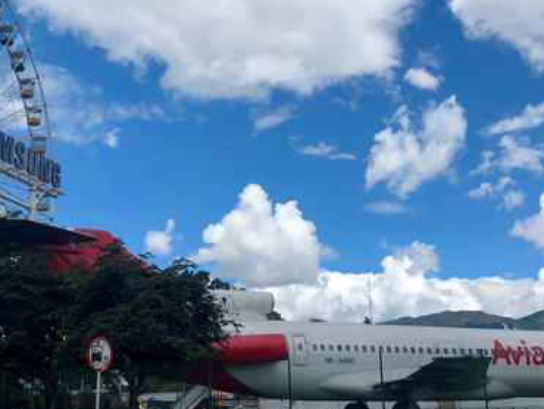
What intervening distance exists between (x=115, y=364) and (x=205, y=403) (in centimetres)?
2561

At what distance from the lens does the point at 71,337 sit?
77.2 ft

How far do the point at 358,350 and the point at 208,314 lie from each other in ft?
26.0

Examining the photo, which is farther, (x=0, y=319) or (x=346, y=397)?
(x=346, y=397)

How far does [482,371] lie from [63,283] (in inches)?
630

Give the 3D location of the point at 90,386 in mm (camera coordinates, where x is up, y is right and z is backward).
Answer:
(-8735, -8764, -36073)

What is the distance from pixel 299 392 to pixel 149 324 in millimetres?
9539

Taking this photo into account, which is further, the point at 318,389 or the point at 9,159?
the point at 9,159

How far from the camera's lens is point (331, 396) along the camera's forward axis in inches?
1209

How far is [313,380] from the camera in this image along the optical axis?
3024 cm

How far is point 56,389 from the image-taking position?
1136 inches

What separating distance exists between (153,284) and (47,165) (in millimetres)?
22496

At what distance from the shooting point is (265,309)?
3599cm

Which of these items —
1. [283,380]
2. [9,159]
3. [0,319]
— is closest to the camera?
[0,319]

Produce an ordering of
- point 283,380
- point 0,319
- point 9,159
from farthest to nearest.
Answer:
point 9,159 > point 283,380 > point 0,319

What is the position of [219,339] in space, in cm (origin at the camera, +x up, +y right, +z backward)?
(-461, -181, -2588)

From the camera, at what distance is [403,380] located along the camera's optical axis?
28.4 meters

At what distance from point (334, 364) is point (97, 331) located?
1112cm

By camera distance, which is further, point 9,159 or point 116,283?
point 9,159

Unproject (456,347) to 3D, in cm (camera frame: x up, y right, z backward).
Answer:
(-624, 801, -3354)

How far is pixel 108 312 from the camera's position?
78.3 ft

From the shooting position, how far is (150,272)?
25334mm

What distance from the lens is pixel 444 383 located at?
1164 inches
